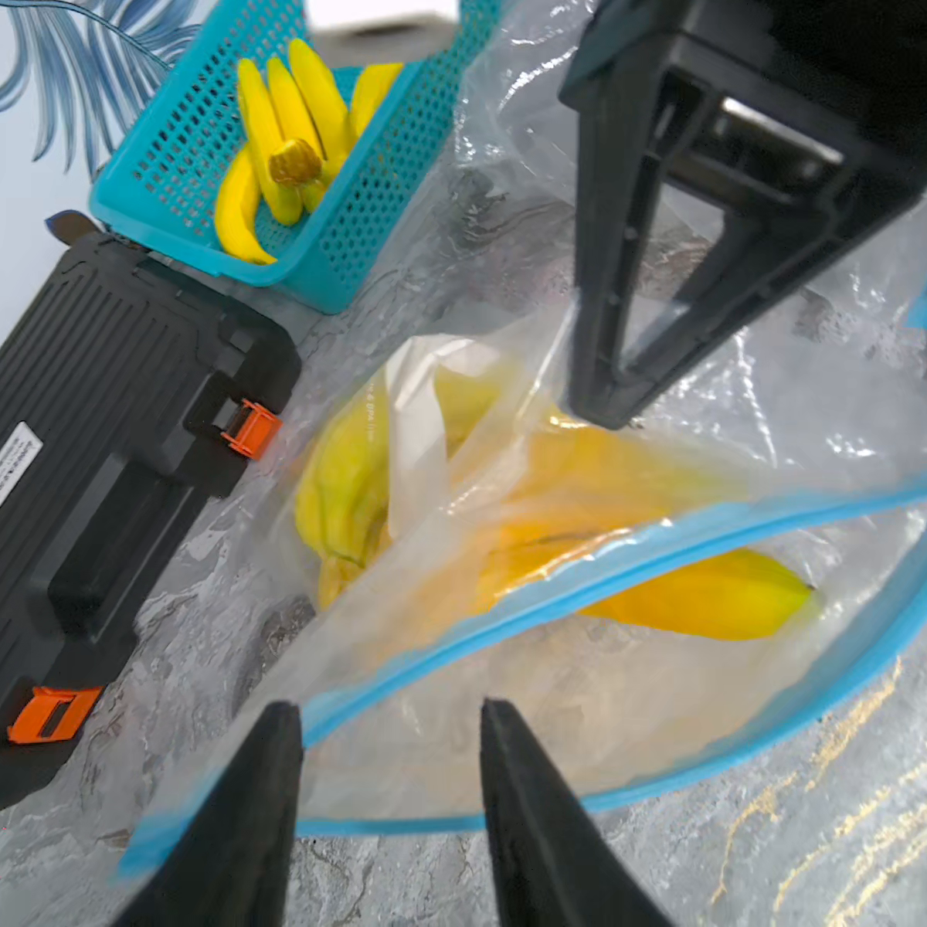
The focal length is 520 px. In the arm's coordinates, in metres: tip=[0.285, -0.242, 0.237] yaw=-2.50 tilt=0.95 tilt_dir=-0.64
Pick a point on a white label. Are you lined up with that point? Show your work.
White label: at (23, 446)
Where the gripper would land if lowered straight down: (545, 701)
Error right in the picture ≈ -0.367 m
Error up in the picture ≈ 0.171 m
Picture right, in the arm's axes = (cos(yaw), sin(yaw)) = (cos(-2.50), sin(-2.50)) = (-0.801, -0.598)
Picture up, in the arm's axes = (-sin(yaw), cos(yaw)) = (0.598, -0.801)
Move = error right × picture right + error up × picture up = -0.367 × (-0.801, -0.598) + 0.171 × (0.598, -0.801) = (0.396, 0.082) m
Target = tip + move = (0.285, -0.242) + (0.396, 0.082) = (0.681, -0.160) m
Distance to move = √(0.396² + 0.082²) = 0.404 m
Lined up (within 0.02 m)? 0.404 ≥ 0.02, so no
